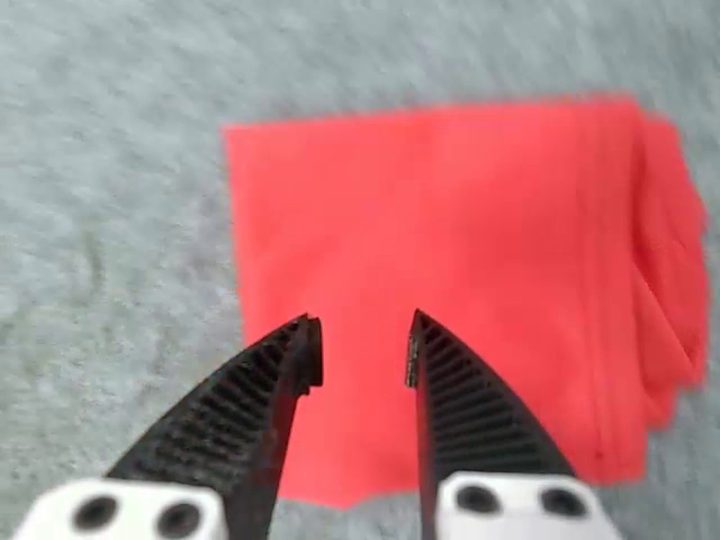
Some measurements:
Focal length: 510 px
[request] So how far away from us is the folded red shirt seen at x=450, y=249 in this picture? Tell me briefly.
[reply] In camera coordinates, the folded red shirt seen at x=450, y=249 has a depth of 7.9 in.
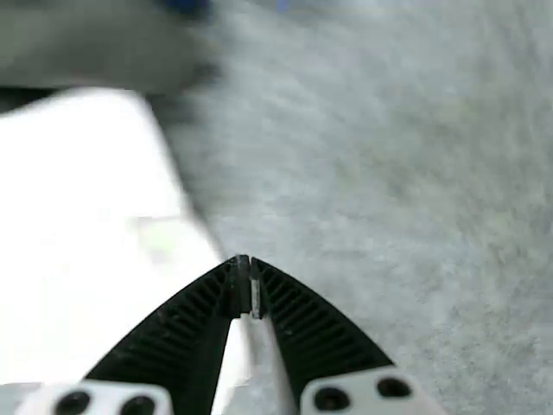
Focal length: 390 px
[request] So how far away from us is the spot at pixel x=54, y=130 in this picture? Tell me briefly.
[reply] In camera coordinates, the spot at pixel x=54, y=130 has a depth of 6.9 in.
